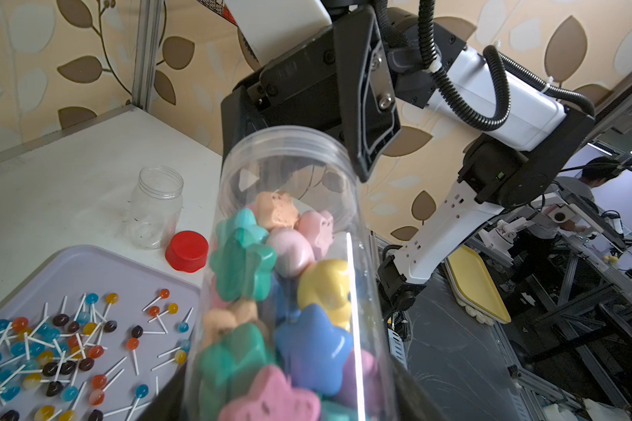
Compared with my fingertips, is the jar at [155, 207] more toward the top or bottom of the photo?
top
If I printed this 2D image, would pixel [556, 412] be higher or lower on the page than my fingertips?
lower
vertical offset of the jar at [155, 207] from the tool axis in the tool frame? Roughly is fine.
7 cm down
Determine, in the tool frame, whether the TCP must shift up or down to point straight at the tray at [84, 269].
down
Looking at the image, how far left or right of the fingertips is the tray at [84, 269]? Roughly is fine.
31 cm left
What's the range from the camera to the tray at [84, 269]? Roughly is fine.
38 cm
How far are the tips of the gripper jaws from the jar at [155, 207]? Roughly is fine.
37 cm
